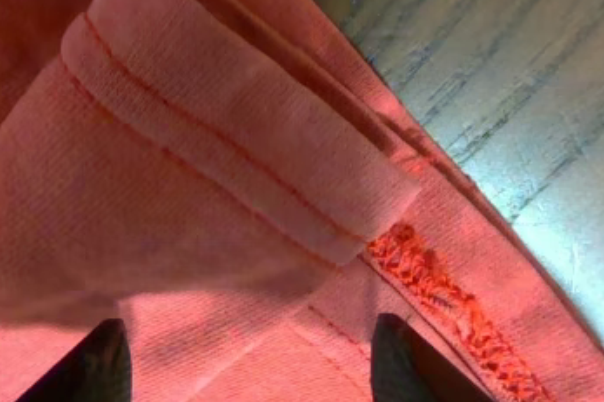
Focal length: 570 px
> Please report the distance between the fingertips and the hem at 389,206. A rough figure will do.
About 4 cm.
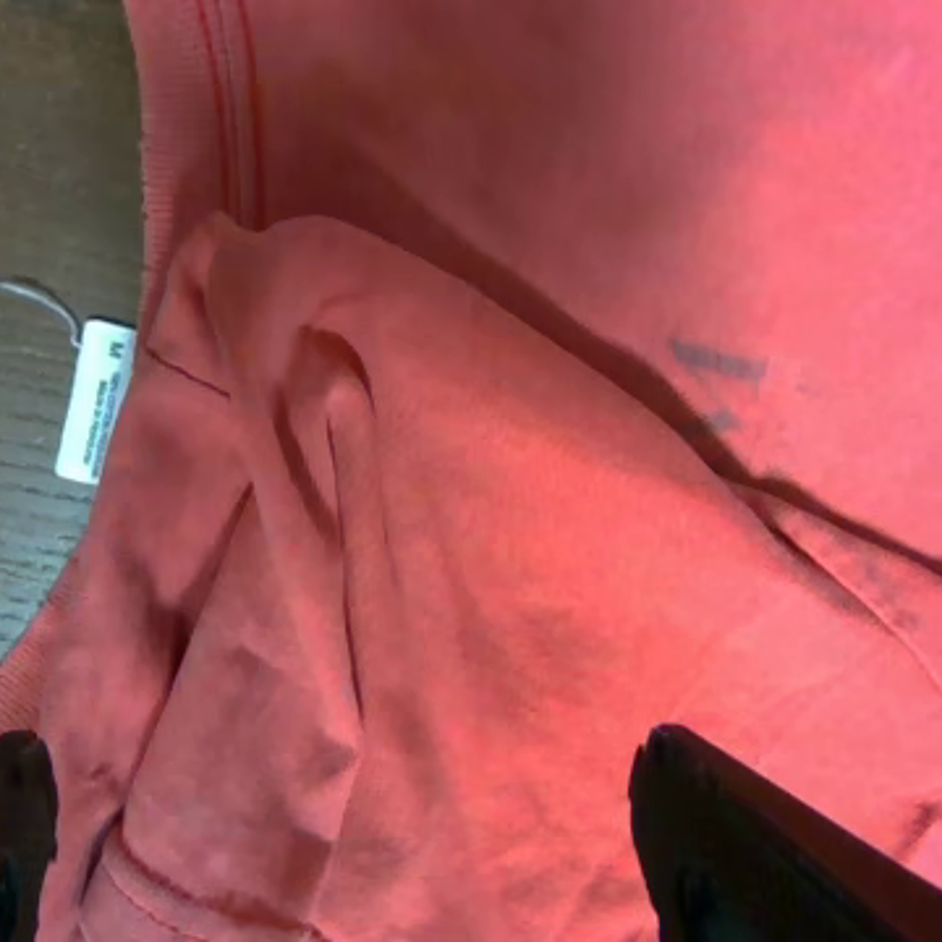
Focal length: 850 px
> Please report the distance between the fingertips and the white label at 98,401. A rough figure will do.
About 10 cm.
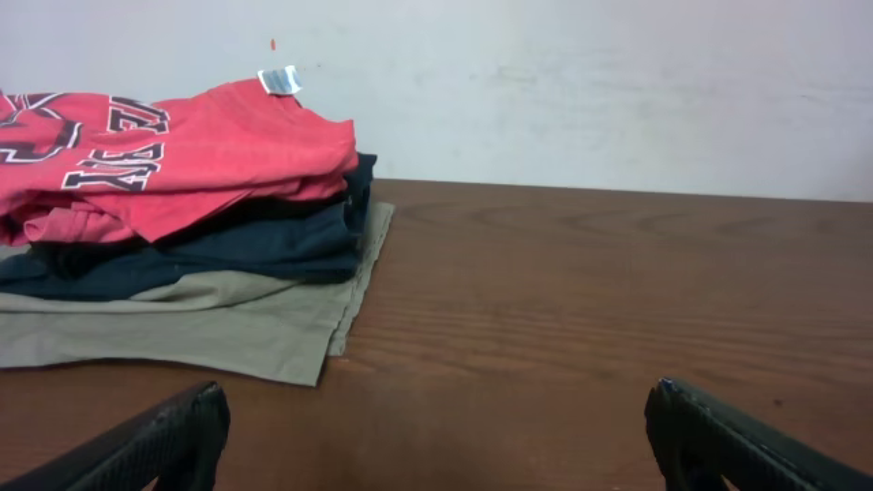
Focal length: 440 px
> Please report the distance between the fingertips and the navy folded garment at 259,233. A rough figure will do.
About 28 cm.
